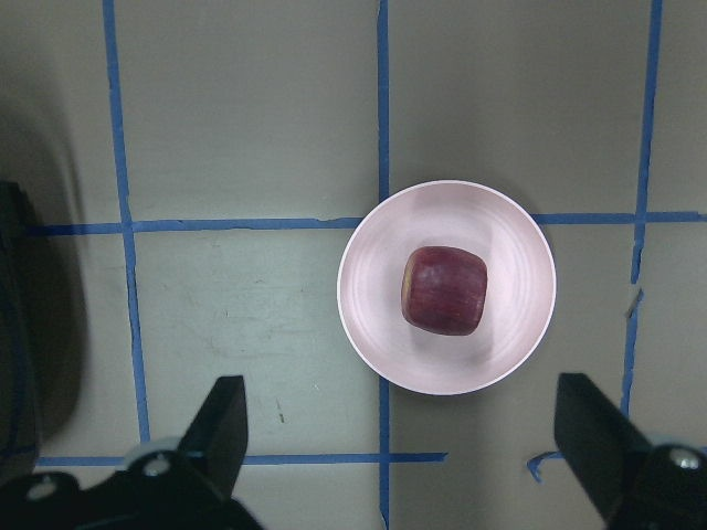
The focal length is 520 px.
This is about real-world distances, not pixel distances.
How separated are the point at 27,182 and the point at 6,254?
0.077 metres

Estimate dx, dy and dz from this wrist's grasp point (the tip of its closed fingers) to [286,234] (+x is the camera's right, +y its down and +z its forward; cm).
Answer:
(-8.2, -6.5, 32.3)

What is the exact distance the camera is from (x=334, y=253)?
48.6 centimetres

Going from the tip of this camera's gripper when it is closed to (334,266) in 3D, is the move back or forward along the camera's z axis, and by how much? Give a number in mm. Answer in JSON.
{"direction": "forward", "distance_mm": 329}

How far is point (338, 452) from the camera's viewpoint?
20.42 inches

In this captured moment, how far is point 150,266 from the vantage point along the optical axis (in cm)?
48.6

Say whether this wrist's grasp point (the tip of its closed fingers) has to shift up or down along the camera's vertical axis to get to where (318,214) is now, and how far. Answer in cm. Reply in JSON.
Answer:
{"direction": "up", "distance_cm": 8.3}

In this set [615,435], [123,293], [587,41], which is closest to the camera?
[615,435]

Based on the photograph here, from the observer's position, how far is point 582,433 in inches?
4.99

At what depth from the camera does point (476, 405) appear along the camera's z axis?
51.2cm

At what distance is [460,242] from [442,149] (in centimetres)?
8.7

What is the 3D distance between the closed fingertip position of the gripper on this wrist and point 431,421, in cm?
37.8

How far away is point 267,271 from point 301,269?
3.1 cm

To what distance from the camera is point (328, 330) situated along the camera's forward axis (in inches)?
19.61

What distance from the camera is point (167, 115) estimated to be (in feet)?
1.521

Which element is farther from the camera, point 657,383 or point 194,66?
point 657,383

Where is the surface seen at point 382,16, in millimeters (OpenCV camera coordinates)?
(18, -216, 452)

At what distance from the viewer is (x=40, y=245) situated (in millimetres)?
481

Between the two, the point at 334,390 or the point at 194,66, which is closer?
the point at 194,66

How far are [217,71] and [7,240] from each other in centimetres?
23.0

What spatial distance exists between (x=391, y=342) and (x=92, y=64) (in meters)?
0.369

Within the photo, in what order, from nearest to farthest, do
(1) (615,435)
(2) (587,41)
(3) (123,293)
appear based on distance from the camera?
(1) (615,435), (2) (587,41), (3) (123,293)

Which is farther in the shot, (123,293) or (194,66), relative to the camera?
(123,293)

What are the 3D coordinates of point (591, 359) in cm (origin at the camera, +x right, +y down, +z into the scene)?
(22.4, 9.4, 50.5)

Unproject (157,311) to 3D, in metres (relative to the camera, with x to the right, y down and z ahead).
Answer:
(-0.196, 0.047, 0.493)

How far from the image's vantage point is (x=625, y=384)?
51.0cm

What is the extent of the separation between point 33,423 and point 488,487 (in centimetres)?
43.5
